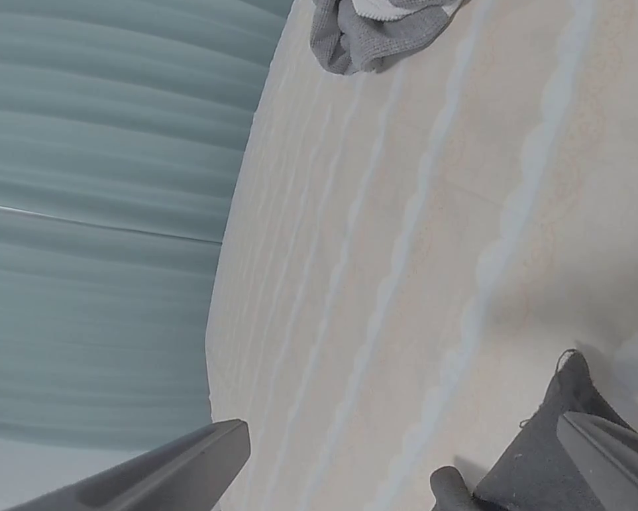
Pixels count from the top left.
**As seen in the photo, which lies farther from the camera: pixel (596, 332) or pixel (341, 353)? Answer in JSON.**
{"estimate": "pixel (341, 353)"}

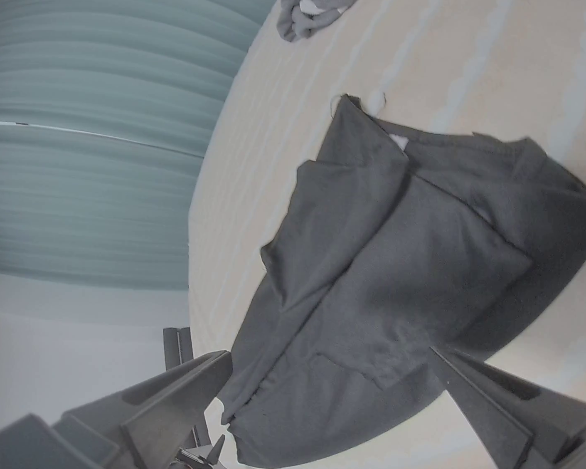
**As seen in the photo, which lies farther from the camera: pixel (281, 299) or pixel (481, 321)? Answer in JSON.**
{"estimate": "pixel (281, 299)"}

